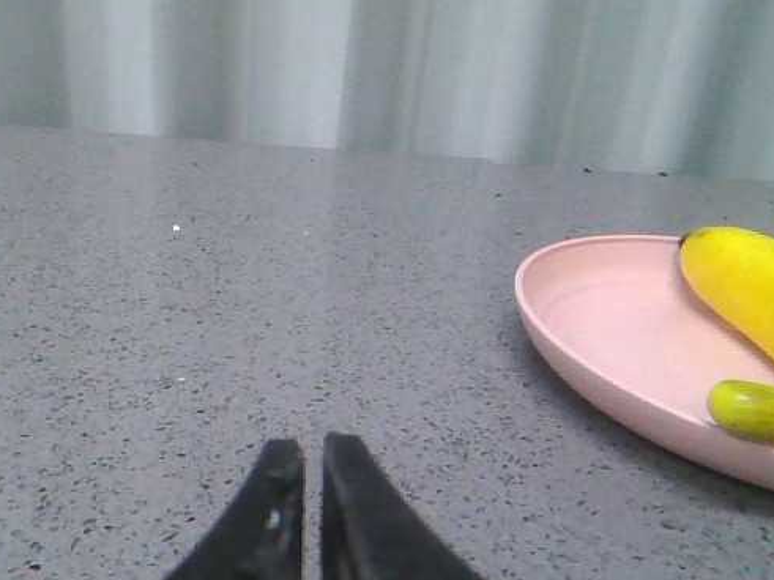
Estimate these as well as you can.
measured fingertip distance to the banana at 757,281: 11 in
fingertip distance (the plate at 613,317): 11 in
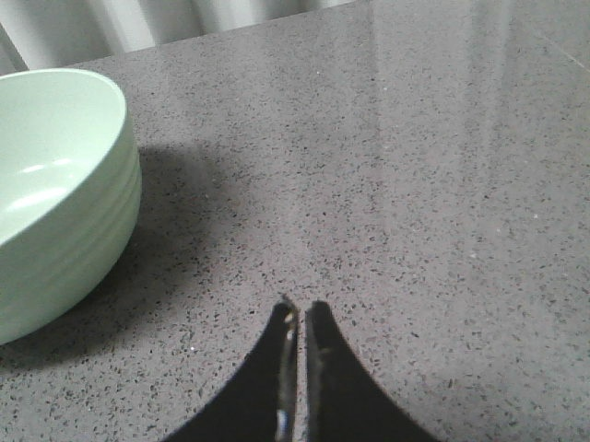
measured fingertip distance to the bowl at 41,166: 12 in
